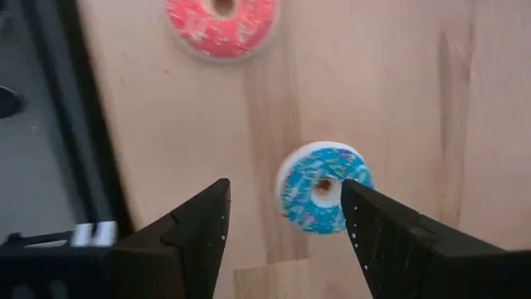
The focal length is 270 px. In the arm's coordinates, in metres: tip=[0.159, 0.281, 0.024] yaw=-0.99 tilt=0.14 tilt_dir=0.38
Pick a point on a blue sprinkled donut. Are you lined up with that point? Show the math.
Blue sprinkled donut: pixel (323, 188)
Going straight down, the gripper lands at: (287, 181)
Offset right in the image ≈ 0.018 m
Offset up in the image ≈ -0.006 m
Image right, in the arm's axes = (cos(yaw), sin(yaw)) = (cos(-0.99), sin(-0.99)) = (0.549, -0.836)
Image up, in the arm's axes = (-sin(yaw), cos(yaw)) = (0.836, 0.549)
Move = offset right * image right + offset up * image up = 0.018 * (0.549, -0.836) + (-0.006) * (0.836, 0.549) = (0.005, -0.018) m
New position = tip + move = (0.159, 0.281) + (0.005, -0.018) = (0.164, 0.263) m
Distance to move = sqrt(0.005^2 + (-0.018)^2) = 0.019 m
Lined up (within 0.02 m)? 0.019 < 0.02, so yes
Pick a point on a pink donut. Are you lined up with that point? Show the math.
Pink donut: pixel (221, 24)
Going straight down, the gripper lands at: (287, 181)
Offset right in the image ≈ -0.028 m
Offset up in the image ≈ 0.067 m
Image right, in the arm's axes = (cos(yaw), sin(yaw)) = (cos(-0.99), sin(-0.99)) = (0.549, -0.836)
Image up, in the arm's axes = (-sin(yaw), cos(yaw)) = (0.836, 0.549)
Move = offset right * image right + offset up * image up = -0.028 * (0.549, -0.836) + 0.067 * (0.836, 0.549) = (0.041, 0.060) m
New position = tip + move = (0.159, 0.281) + (0.041, 0.060) = (0.200, 0.341) m
Distance to move = sqrt(0.041^2 + 0.060^2) = 0.073 m
Lined up (within 0.02 m)? 0.073 >= 0.02, so no
